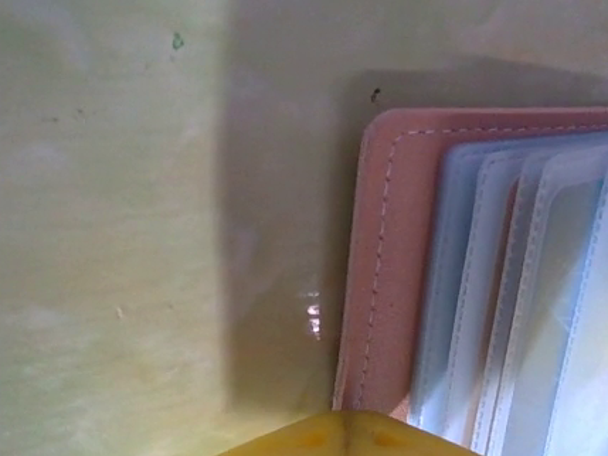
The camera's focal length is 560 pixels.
(1) So how far is the holder at (387, 261) from the spot at (91, 147), in centimeters?
Solution: 4.4 cm
(2) depth of the holder at (387, 261)
[centimeters]
Solution: 8.5 cm
(3) Please report the distance between the lens and the spot at (91, 147). [centimeters]
Solution: 6.5 cm
(4) Nearer to camera: the spot at (150, 194), or the spot at (323, 391)?
Solution: The spot at (150, 194)
(5) How far into the scene is the spot at (107, 421), counting from the camera, in centimeters?
Solution: 7.7 cm
(6) Depth of the spot at (26, 371) from the viewer, in centimeters?
Solution: 7.0 cm
(7) What's the length of the vector from the spot at (323, 391) to the spot at (296, 214), in centimeters?
Solution: 3.2 cm
(8) camera to the spot at (296, 214) longer than camera to the spot at (506, 439)? (yes/no)
Solution: No
